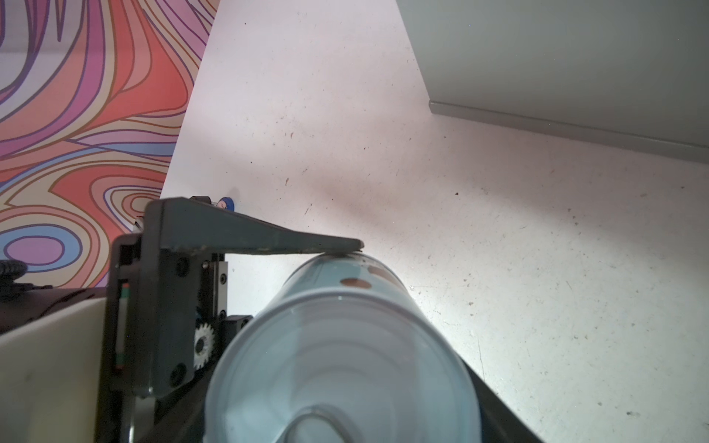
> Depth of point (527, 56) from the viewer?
Around 5.8 inches.
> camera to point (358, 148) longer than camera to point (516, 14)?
Yes.
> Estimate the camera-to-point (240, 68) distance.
Around 17.2 inches.
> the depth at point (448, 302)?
Around 9.6 inches.
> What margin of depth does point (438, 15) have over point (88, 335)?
Around 2.0 inches.
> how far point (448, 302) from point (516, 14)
Around 8.3 inches.
